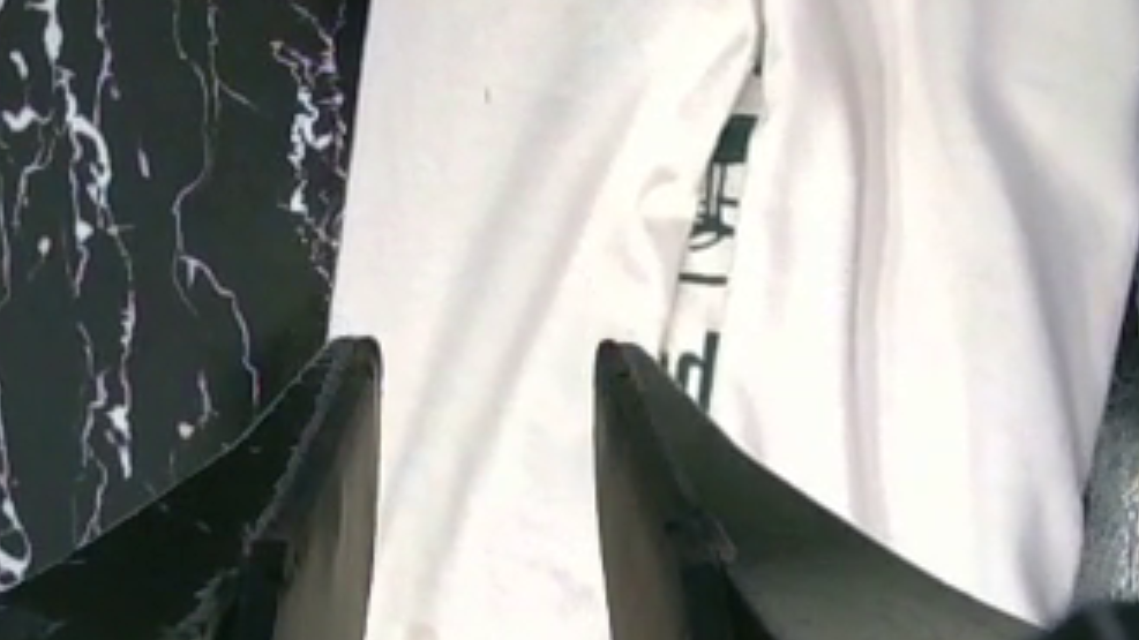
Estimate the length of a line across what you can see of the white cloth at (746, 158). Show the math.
True size ≈ 22.2 cm
Endpoints: (363, 97), (1132, 221)
Size in pixels = √((1132 - 363)² + (221 - 97)²) = 779 px
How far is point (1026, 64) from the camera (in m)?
0.324
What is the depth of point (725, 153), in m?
0.373
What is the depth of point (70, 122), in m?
0.493
